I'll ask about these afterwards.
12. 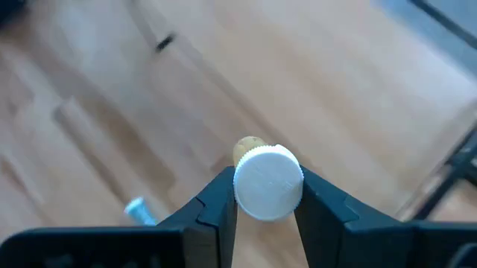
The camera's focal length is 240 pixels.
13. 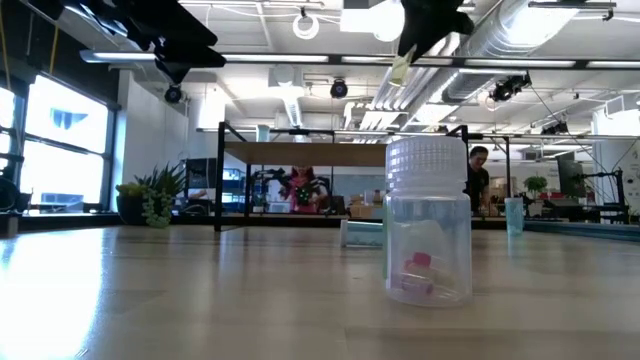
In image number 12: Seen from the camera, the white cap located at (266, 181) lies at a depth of 0.085m.
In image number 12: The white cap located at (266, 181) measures 0.025m across.
